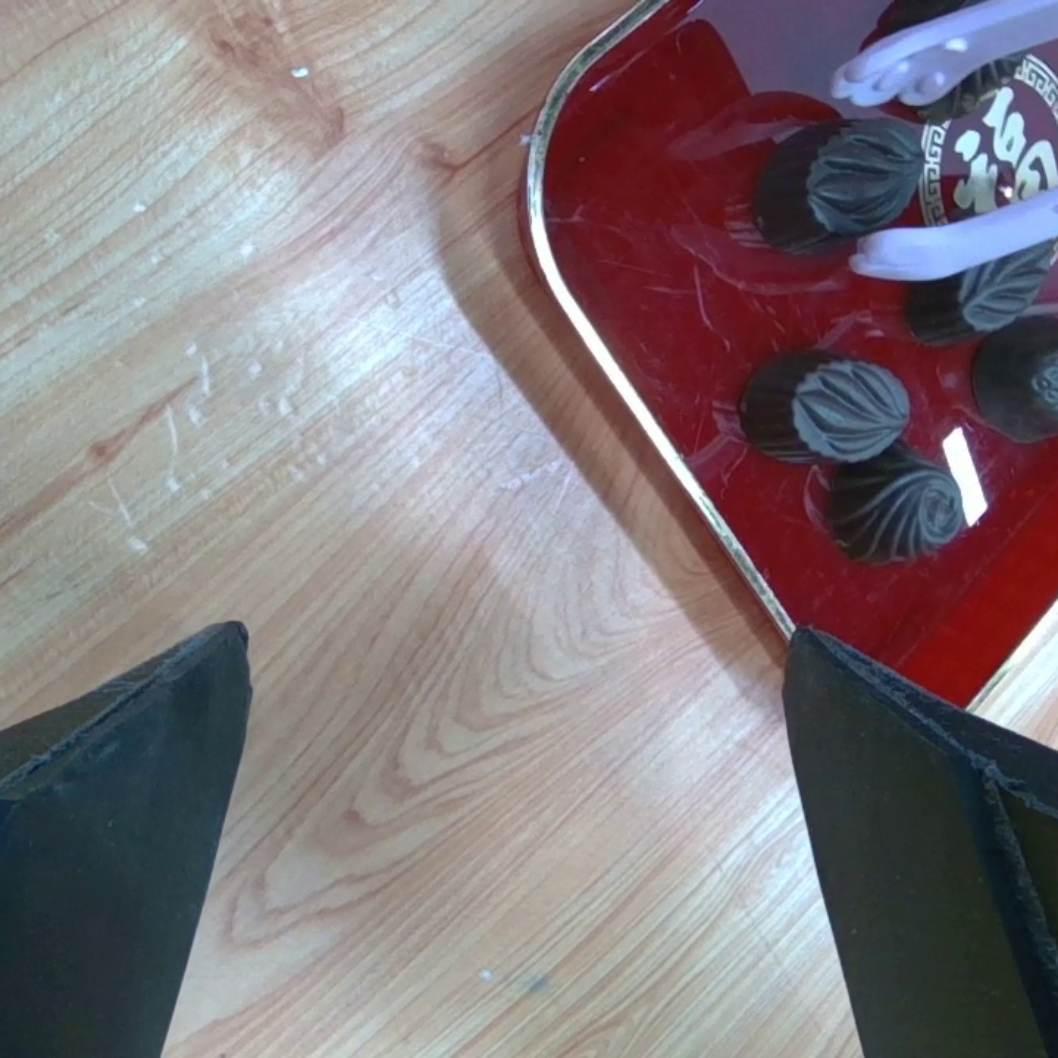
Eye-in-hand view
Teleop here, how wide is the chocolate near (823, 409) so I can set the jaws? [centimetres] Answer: 2.1 centimetres
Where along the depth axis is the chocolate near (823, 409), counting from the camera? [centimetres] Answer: 19.3 centimetres
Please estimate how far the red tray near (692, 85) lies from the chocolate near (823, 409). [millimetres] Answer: 68 millimetres
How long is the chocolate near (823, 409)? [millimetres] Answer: 36 millimetres
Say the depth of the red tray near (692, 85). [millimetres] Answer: 185 millimetres
